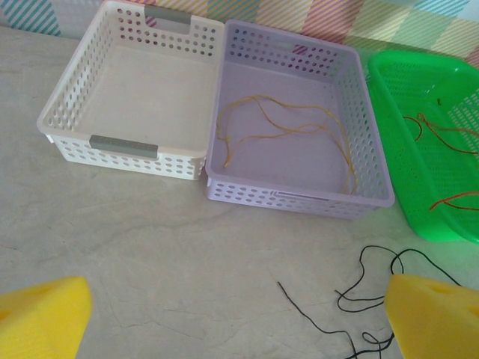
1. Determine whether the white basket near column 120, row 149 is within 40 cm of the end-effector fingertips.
yes
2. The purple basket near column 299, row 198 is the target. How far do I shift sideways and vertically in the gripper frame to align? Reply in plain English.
The gripper should go 8.5 cm right and 12.0 cm down.
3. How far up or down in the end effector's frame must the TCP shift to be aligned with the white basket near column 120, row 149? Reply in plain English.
The TCP, moving up or down in gripper coordinates to center on the white basket near column 120, row 149, needs to go 5.0 cm down.
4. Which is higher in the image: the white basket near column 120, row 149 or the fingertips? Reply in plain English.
The white basket near column 120, row 149 is higher in the image.
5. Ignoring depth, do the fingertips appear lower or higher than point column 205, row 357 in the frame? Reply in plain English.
In the frame, the fingertips appear higher than point column 205, row 357.
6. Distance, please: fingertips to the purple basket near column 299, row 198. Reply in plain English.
Roughly 30.8 cm.
